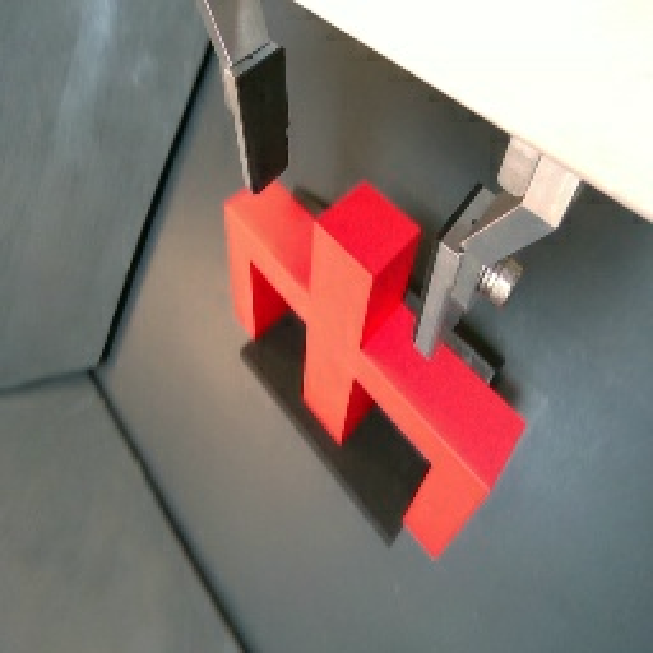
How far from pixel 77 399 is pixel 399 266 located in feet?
1.109

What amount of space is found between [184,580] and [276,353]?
0.166m

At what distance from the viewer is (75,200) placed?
12.57 inches

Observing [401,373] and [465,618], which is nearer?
[401,373]

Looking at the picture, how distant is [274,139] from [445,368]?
100 millimetres

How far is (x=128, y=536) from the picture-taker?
1.037ft

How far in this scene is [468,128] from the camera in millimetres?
215

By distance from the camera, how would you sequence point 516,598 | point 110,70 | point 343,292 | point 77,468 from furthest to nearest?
point 77,468 > point 110,70 > point 516,598 > point 343,292

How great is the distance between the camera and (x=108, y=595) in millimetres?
297

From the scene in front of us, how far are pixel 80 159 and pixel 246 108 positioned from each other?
9.30 inches

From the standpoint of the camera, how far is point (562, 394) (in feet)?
0.636

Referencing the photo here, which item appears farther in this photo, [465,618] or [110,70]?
[110,70]

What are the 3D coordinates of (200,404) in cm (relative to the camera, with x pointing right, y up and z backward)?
(-9.4, -4.6, -31.4)

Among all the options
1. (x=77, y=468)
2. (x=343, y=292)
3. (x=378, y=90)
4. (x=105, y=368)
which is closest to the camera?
(x=343, y=292)

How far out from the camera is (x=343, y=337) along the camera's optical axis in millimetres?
173

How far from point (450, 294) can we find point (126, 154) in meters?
0.289

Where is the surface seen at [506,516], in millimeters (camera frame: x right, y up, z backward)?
(98, -75, -206)

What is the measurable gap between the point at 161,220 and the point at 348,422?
21.8 cm

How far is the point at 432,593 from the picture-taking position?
22.6 cm

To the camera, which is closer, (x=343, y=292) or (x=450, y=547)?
(x=343, y=292)

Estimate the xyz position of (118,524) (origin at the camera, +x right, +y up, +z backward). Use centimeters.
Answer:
(-16.3, -12.1, -32.0)

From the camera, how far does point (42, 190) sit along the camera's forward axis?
31.4cm

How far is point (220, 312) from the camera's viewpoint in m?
0.303
